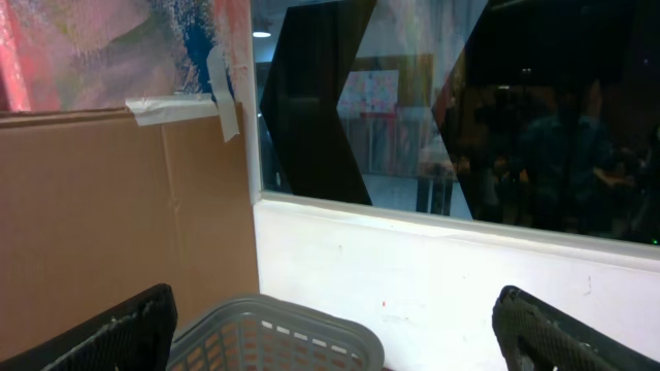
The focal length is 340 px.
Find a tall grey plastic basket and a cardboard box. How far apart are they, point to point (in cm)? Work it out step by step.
Tall grey plastic basket: at (262, 334), depth ~ 58.7 cm
Cardboard box: at (127, 207), depth ~ 55.3 cm
Gap in the image plane ~ 31.3 cm
Depth gap = 58.7 - 55.3 = 3.4 cm
Straight-line distance = sqrt(gap in the image plane**2 + depth gap**2) = sqrt(31.3**2 + 3.4**2) = 31.5 cm
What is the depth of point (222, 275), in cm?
77.2
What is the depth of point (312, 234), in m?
0.799
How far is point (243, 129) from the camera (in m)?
0.790
